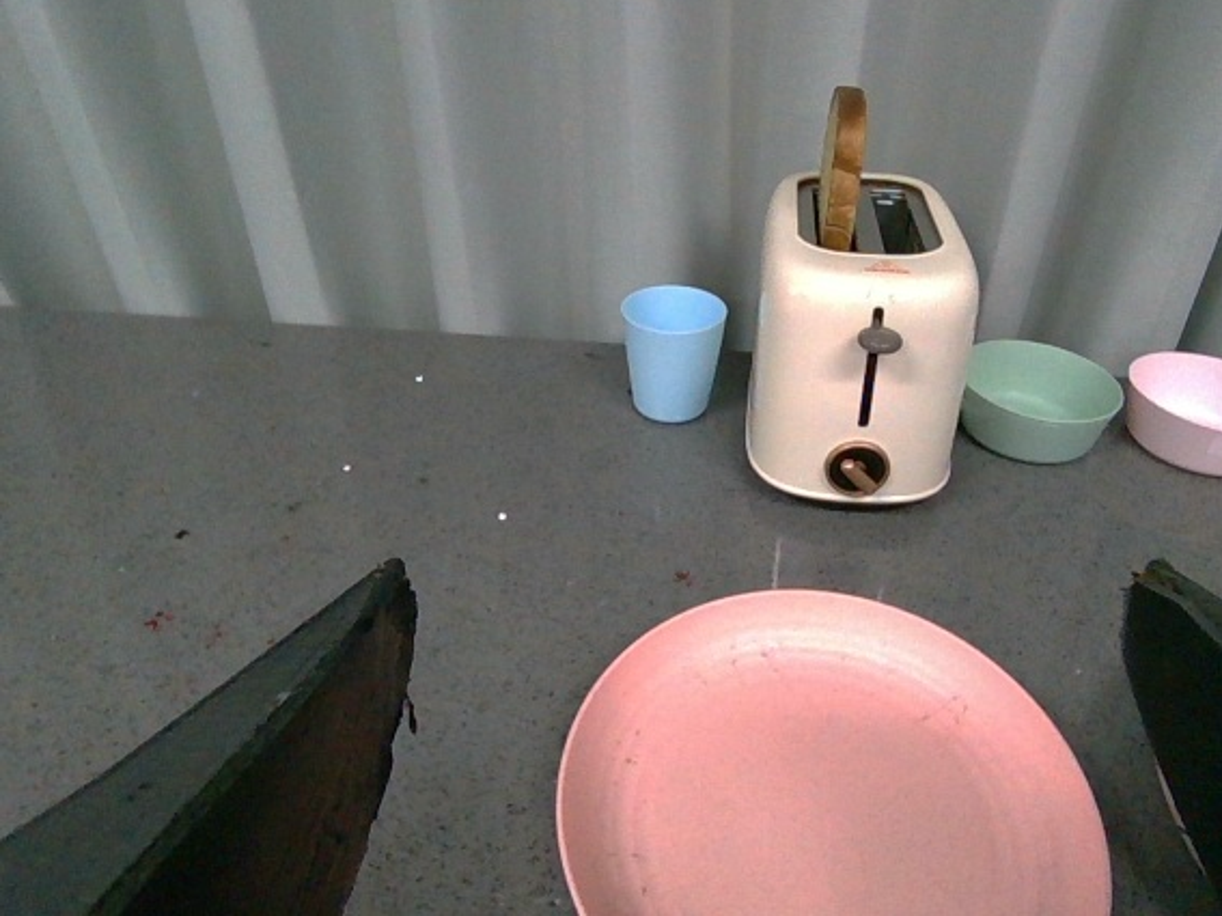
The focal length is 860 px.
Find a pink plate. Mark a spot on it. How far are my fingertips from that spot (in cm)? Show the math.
Where the fingertips would meet: at (764, 592), depth ≈ 10.2 cm
Pink plate: at (787, 753), depth ≈ 40.3 cm
Forward = object depth - fingertip depth = 40.3 - 10.2 = 30.1 cm
Right of the fingertips ≈ 3.8 cm
Down from the fingertips ≈ 13.9 cm
Total distance = √(forward² + right² + down²) = √(30.1² + 3.8² + 13.9²) = 33.4 cm
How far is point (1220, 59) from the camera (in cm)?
57.2
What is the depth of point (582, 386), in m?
0.687
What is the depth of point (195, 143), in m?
0.716
